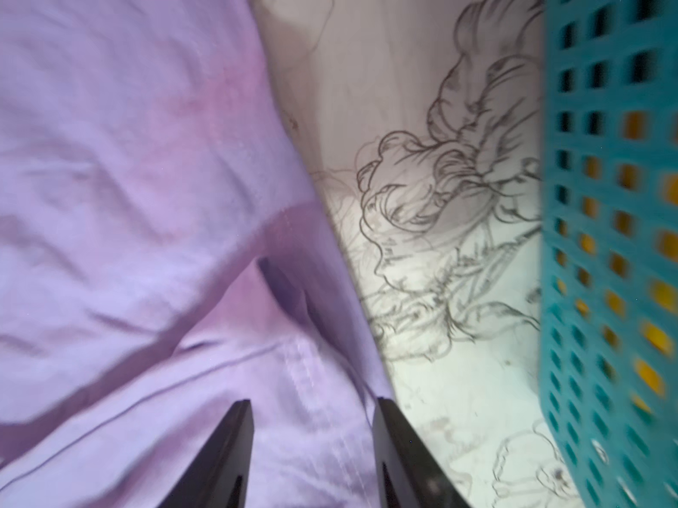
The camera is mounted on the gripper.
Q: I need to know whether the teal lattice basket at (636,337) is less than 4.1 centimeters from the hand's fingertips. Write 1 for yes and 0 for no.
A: 0
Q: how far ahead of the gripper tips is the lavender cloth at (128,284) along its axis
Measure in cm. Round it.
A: 4 centimeters.
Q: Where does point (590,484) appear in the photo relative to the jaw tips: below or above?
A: Below.
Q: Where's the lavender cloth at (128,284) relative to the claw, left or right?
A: Left.
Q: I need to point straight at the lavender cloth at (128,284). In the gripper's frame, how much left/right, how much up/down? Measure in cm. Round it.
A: Left: 8 centimeters / up: 2 centimeters.
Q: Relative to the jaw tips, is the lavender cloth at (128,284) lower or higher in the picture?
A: Higher.
